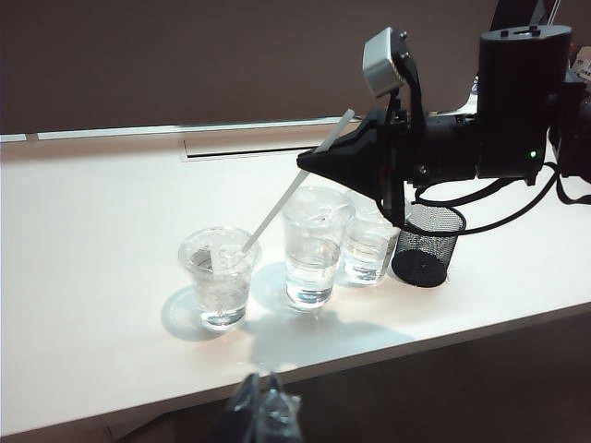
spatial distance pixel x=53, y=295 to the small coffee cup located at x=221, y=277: 26 cm.
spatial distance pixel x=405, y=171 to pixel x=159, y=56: 73 cm.
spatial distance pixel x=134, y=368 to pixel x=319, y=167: 32 cm.
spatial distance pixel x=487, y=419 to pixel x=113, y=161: 121 cm.
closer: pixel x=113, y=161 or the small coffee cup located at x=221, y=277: The small coffee cup located at x=221, y=277.
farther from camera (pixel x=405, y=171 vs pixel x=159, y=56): Pixel x=159, y=56.
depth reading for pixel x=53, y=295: 57 cm.
